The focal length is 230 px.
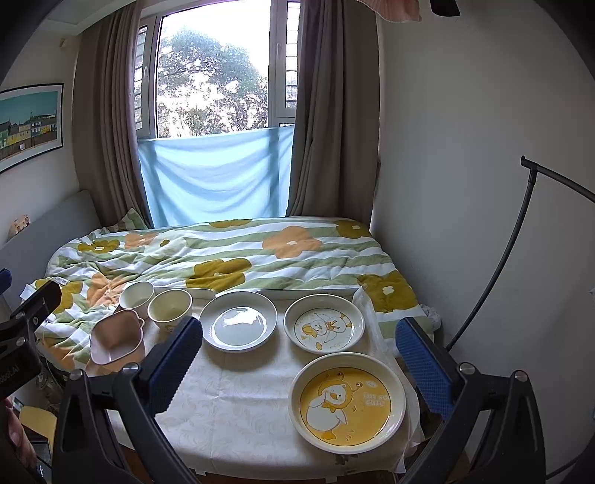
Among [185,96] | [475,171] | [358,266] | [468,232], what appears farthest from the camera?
[185,96]

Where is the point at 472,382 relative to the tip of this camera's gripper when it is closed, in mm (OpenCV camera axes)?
(64, 12, -73)

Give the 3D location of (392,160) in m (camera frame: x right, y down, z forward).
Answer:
(0.542, -0.531, 1.148)

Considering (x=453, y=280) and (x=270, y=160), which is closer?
(x=453, y=280)

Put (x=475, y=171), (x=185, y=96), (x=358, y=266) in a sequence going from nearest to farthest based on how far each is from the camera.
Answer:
(x=475, y=171)
(x=358, y=266)
(x=185, y=96)

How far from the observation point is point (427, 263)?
91.9 cm

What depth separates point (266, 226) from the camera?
4.206 ft

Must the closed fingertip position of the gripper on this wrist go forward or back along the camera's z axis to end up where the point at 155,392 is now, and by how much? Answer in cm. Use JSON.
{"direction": "back", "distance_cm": 6.9}

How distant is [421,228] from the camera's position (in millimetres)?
959

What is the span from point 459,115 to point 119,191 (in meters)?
2.043

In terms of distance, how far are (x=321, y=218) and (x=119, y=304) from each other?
1.203 meters

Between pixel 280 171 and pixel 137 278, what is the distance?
3.758ft

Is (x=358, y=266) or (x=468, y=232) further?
(x=358, y=266)

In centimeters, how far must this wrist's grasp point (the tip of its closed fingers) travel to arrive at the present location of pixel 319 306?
42.8

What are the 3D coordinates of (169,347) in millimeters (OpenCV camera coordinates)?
(-56, 41, 82)

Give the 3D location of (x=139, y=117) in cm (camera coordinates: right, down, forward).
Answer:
(-114.0, -97.2, 111.6)

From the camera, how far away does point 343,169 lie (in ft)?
4.663

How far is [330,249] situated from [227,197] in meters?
0.867

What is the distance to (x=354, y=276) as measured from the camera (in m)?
0.954

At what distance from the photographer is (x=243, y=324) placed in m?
0.497

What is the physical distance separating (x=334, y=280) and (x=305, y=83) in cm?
118.4

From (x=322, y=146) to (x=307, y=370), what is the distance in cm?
128.3

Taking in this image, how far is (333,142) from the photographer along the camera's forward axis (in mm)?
1301

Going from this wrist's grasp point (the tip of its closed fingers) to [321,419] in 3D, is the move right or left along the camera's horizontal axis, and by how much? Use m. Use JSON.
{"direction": "right", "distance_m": 0.037}

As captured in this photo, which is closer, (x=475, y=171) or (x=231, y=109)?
(x=475, y=171)

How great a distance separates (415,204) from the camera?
0.982 m

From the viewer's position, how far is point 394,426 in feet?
0.861
